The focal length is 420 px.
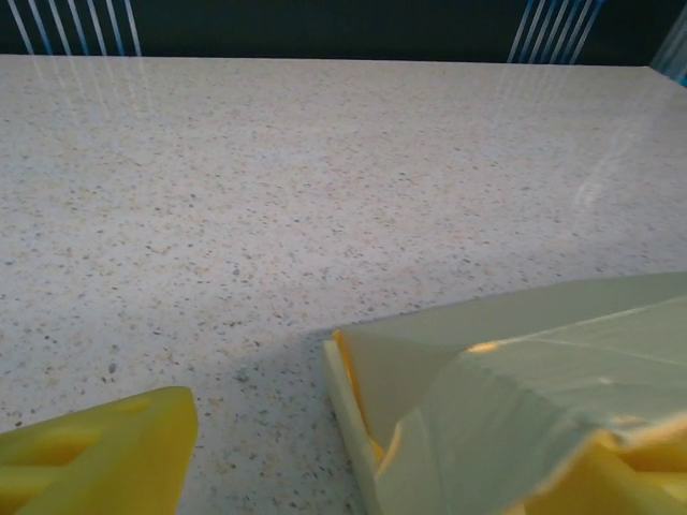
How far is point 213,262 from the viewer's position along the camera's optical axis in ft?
0.86

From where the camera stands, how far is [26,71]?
41.7 cm

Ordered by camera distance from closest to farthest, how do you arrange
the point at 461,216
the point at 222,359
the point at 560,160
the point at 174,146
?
the point at 222,359 → the point at 461,216 → the point at 174,146 → the point at 560,160

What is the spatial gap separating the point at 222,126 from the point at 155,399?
1.122 ft

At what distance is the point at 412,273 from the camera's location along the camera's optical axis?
0.28m

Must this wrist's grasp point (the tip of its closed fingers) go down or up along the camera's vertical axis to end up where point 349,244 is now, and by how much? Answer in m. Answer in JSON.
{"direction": "up", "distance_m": 0.043}

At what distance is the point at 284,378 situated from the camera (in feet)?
0.70

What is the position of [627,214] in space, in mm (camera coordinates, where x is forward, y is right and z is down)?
(350, 241, -36)

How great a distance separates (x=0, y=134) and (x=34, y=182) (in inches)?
3.19

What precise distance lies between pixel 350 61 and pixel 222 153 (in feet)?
0.86

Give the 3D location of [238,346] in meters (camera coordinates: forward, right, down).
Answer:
(0.223, -0.056, 0.048)

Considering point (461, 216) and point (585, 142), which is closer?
point (461, 216)

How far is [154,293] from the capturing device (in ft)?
0.79

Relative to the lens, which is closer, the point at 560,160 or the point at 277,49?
the point at 560,160

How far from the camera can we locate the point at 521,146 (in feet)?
1.36

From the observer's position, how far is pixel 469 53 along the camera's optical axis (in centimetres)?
58.9

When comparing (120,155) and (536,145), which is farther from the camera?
(536,145)

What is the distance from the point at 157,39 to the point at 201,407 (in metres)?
0.46

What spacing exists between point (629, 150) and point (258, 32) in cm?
44.2

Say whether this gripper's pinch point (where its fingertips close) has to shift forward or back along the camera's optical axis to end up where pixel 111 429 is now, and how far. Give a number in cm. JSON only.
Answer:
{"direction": "back", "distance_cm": 2.3}

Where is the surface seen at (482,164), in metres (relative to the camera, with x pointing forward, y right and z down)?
(0.382, 0.127, -0.085)

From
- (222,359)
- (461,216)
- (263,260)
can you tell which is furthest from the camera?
(461,216)

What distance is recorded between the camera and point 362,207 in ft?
1.04

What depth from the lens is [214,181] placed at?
0.32 metres

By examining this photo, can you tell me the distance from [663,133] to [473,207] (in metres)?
0.32

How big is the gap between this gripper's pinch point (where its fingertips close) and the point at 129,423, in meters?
0.04

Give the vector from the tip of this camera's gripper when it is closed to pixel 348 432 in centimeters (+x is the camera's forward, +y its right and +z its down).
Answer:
(8.9, 0.1, 4.3)
